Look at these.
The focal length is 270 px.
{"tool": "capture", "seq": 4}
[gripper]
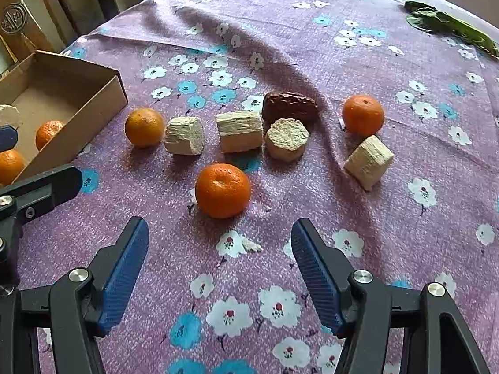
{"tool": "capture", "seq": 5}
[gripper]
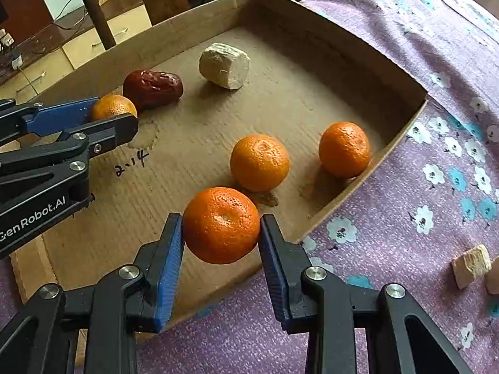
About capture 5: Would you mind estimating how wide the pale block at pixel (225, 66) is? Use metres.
Around 0.04 m across.

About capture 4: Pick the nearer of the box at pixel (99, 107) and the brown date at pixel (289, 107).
Pretty sure it's the brown date.

